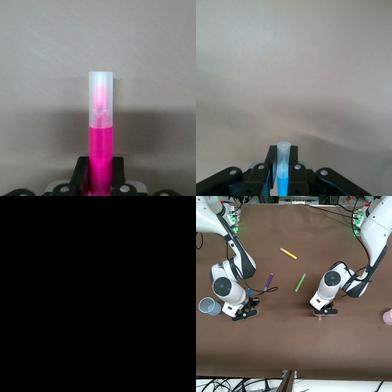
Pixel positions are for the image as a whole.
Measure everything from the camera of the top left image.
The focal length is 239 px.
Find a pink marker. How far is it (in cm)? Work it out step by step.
Pixel: (100, 129)
Edges: (89, 149), (112, 149)
Span in pixels = 112 − 89 = 23 px
Actual span ≈ 1.4 cm
Depth = focal length × actual span ÷ span in pixels = 239 × 1.4 ÷ 23 = 14.5 cm
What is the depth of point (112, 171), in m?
0.142
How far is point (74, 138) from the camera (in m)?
0.173
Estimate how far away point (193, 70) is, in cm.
17.7
